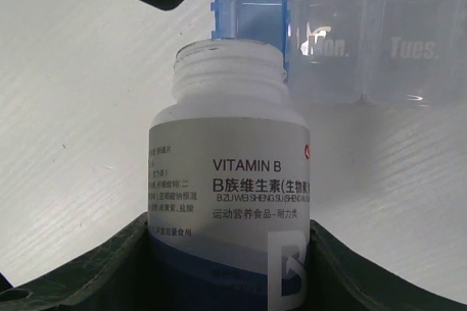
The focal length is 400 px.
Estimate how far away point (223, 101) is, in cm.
10.7
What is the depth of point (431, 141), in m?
0.17
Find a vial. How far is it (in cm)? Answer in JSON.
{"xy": [229, 149], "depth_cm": 10.3}
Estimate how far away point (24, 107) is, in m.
0.21
